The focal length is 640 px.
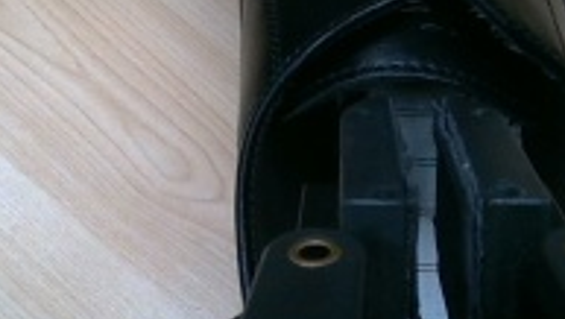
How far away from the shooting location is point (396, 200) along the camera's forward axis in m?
0.074

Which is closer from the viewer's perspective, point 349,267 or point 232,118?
point 349,267

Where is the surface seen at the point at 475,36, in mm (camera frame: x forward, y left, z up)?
(100, -32, 20)

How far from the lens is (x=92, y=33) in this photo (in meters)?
0.235

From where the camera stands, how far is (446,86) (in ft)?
0.314

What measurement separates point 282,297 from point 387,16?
0.051 m

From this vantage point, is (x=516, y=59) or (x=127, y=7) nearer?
(x=516, y=59)

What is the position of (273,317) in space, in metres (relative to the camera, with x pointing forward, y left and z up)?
(0.062, 0.001, -0.015)

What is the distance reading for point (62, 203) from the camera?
22.8 centimetres

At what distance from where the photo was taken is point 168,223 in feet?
0.728

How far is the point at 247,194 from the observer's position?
0.367ft

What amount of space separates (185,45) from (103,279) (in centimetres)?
8.4

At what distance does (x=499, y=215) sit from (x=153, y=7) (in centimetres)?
18.8

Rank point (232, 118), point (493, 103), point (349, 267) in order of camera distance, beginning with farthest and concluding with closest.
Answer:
point (232, 118), point (493, 103), point (349, 267)

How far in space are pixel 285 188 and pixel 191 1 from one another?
137 millimetres

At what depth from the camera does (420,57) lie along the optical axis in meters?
0.095

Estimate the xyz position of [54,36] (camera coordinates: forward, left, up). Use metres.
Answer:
(0.237, 0.081, 0.045)

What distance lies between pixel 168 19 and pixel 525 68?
0.159 m

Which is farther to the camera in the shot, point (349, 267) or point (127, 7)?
point (127, 7)

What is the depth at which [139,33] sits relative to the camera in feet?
0.765

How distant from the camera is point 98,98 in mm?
232

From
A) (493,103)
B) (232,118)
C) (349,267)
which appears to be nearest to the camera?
(349,267)
